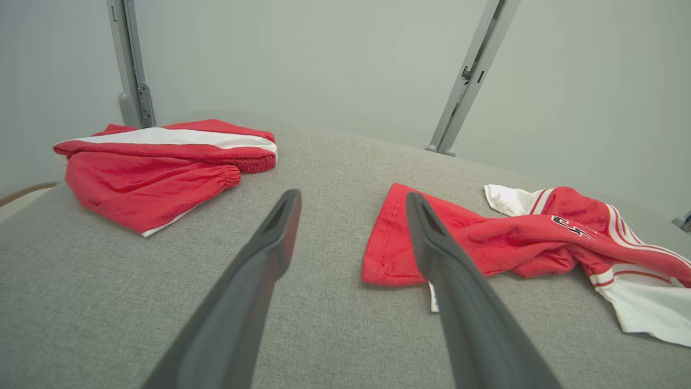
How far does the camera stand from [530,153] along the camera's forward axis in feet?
2.910

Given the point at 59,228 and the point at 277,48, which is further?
the point at 277,48

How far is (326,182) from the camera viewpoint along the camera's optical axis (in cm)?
34.3

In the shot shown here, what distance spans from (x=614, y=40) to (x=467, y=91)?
411 mm

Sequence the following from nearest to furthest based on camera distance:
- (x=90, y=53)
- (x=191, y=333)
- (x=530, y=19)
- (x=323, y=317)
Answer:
(x=191, y=333) < (x=323, y=317) < (x=90, y=53) < (x=530, y=19)

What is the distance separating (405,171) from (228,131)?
10.29 inches

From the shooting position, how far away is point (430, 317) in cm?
22.5

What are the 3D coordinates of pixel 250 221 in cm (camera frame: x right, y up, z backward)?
(-9.7, -3.7, -26.7)

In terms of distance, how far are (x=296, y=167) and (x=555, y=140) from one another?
36.35 inches

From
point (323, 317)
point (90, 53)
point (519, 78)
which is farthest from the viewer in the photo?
point (519, 78)

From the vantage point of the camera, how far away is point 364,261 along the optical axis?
0.242 meters

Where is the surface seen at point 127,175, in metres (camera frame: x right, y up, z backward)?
(-0.227, 0.010, -0.265)

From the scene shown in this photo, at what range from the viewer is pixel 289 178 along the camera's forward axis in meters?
0.336

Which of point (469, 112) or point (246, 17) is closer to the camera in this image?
point (246, 17)

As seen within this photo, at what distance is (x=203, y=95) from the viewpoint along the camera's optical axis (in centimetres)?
85.1

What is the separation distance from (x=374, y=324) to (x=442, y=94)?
0.771 metres

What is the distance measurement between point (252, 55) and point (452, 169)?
2.197 ft

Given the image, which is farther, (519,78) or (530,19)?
(519,78)

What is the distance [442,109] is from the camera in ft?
2.747

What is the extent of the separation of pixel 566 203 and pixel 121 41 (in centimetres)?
103.9

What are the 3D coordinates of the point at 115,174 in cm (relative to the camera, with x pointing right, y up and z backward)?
(-23.6, 1.1, -26.0)

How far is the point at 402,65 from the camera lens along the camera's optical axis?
775mm

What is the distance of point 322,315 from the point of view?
0.209 metres
